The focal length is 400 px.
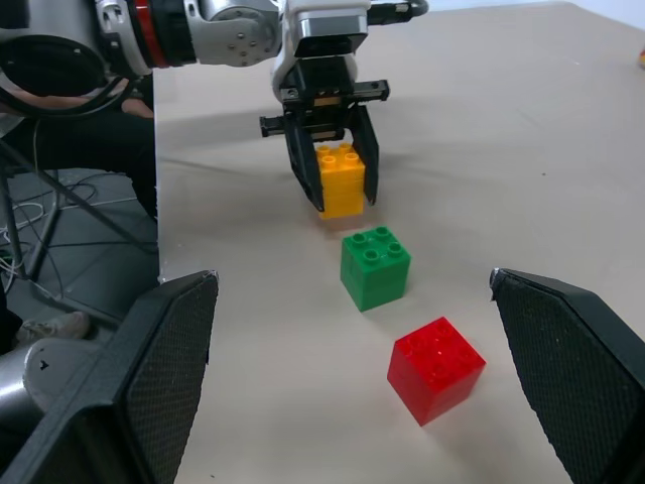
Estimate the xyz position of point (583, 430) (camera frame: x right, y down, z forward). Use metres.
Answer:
(0.045, 0.033, 0.069)

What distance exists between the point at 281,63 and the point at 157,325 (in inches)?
9.67

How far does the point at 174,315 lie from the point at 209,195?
0.854 ft

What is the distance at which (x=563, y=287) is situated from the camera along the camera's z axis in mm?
78

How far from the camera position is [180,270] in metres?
0.263

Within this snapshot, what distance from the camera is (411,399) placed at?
188 millimetres

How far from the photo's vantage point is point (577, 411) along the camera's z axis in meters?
0.070

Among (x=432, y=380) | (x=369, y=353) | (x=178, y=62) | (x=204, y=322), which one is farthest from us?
(x=178, y=62)

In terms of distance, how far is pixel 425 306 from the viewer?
0.241m

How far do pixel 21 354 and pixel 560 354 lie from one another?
15.98 inches

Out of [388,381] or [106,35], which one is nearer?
[388,381]

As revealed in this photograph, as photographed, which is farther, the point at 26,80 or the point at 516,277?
the point at 26,80

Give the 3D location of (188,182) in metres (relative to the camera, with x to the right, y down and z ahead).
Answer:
(-0.109, -0.049, 0.333)

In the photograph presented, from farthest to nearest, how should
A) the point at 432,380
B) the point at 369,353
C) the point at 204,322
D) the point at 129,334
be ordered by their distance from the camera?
the point at 369,353
the point at 432,380
the point at 204,322
the point at 129,334

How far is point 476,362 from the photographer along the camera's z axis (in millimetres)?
174

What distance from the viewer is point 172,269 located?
264mm

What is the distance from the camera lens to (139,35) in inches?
10.52

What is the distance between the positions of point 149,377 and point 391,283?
182mm

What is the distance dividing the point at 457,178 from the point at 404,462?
0.228 m

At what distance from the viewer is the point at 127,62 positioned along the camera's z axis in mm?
278

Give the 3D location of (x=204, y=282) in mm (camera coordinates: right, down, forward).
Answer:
(-26, 9, 89)

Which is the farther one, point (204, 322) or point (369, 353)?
point (369, 353)
